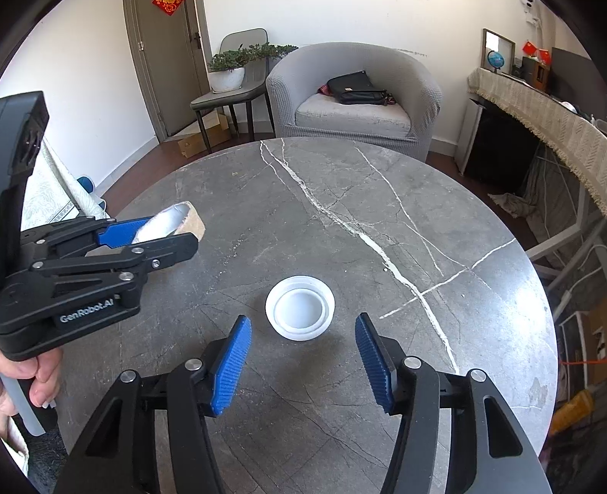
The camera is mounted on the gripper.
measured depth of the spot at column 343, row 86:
953 mm
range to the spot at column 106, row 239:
123 mm
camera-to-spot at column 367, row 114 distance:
812 mm
